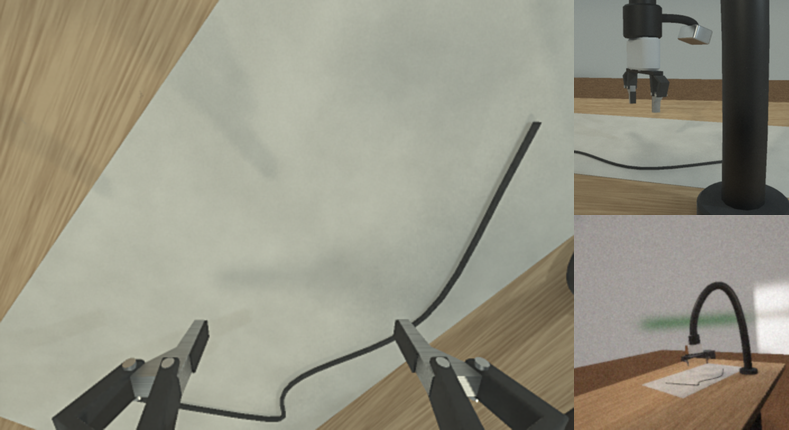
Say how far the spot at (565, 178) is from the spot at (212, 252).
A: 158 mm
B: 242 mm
B
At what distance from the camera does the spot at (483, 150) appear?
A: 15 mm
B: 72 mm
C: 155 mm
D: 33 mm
C
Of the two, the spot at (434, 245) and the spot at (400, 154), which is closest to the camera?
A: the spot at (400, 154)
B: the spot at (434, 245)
A
